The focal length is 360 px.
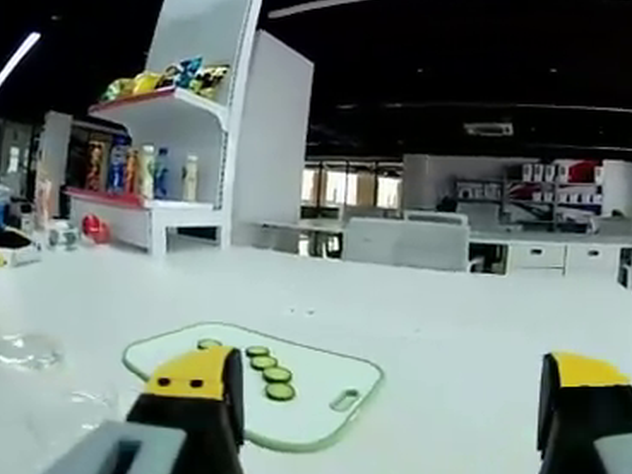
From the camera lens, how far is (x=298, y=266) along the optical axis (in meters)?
1.130

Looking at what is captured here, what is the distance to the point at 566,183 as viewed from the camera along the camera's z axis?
446.4 cm

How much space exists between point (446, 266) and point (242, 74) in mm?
1081

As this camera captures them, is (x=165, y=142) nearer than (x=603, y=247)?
Yes

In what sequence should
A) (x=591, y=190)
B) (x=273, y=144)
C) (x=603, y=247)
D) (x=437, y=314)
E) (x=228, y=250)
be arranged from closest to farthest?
(x=437, y=314), (x=228, y=250), (x=603, y=247), (x=273, y=144), (x=591, y=190)

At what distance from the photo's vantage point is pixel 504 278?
37.66 inches

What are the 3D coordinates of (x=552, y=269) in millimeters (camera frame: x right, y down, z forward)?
(1522, 265, 2002)

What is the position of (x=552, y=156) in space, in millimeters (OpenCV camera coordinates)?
(3605, -1172, 4589)

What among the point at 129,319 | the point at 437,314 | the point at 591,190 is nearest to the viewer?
the point at 129,319

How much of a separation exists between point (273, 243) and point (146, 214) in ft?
7.713

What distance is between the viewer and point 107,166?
4.552ft

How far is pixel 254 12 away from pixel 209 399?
5.285 ft

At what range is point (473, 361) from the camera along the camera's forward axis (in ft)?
1.409

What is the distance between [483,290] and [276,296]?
49.9 cm

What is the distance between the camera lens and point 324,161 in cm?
555.0

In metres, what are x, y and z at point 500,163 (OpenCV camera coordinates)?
(2.801, -1.089, 4.898)

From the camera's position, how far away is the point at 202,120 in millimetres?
1318

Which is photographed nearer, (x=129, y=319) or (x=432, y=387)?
(x=432, y=387)

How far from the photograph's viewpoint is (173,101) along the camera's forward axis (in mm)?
1145

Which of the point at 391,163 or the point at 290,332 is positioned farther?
the point at 391,163

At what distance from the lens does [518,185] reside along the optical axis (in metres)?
4.808

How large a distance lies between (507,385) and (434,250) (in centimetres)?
83.8

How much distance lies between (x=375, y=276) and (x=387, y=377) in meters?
0.610
